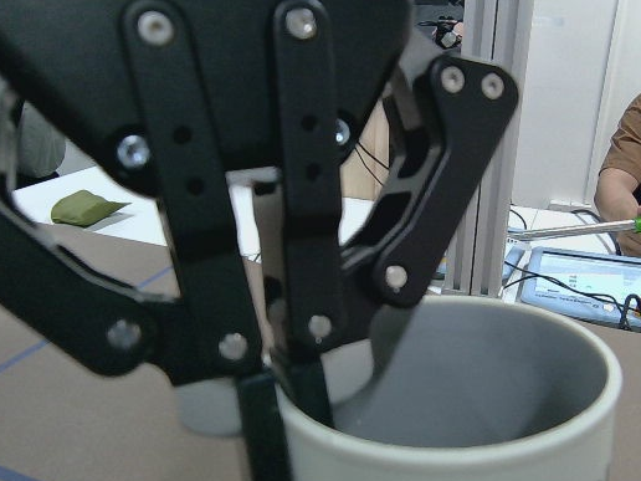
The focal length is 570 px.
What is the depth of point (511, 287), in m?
0.925
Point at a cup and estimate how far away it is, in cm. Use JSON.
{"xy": [450, 434], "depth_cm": 18.0}
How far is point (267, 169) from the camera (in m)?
0.116
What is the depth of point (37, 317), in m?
0.100
